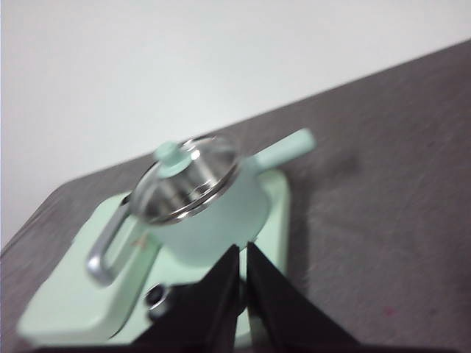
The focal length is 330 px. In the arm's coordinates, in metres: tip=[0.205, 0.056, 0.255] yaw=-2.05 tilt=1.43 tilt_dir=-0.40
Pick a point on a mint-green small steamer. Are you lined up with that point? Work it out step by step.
Mint-green small steamer: at (213, 218)
Spot straight below the gripper: below the picture
Offset right in the picture: about -0.091 m
Offset up in the picture: about 0.196 m
Picture right, in the arm's axes = (cos(yaw), sin(yaw)) = (cos(-2.05), sin(-2.05)) = (-0.461, -0.887)
Picture up, in the arm's axes = (-sin(yaw), cos(yaw)) = (0.887, -0.461)
Move = offset right * picture right + offset up * picture up = -0.091 * (-0.461, -0.887) + 0.196 * (0.887, -0.461) = (0.216, -0.010) m
Goal = tip + move = (0.205, 0.056) + (0.216, -0.010) = (0.421, 0.046) m
Length of the move = sqrt(0.216^2 + (-0.010)^2) = 0.216 m
Lined up (within 0.02 m)? 0.216 >= 0.02, so no
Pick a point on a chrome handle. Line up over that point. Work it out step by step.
Chrome handle: at (98, 262)
Spot straight below the gripper: below the picture
Offset right in the picture: about -0.246 m
Offset up in the picture: about 0.198 m
Picture right, in the arm's axes = (cos(yaw), sin(yaw)) = (cos(-2.05), sin(-2.05)) = (-0.461, -0.887)
Picture up, in the arm's axes = (-sin(yaw), cos(yaw)) = (0.887, -0.461)
Move = offset right * picture right + offset up * picture up = -0.246 * (-0.461, -0.887) + 0.198 * (0.887, -0.461) = (0.289, 0.127) m
Goal = tip + move = (0.205, 0.056) + (0.289, 0.127) = (0.494, 0.183) m
Length of the move = sqrt(0.289^2 + 0.127^2) = 0.316 m
Lined up to begin with (within 0.02 m)? 0.316 >= 0.02, so no
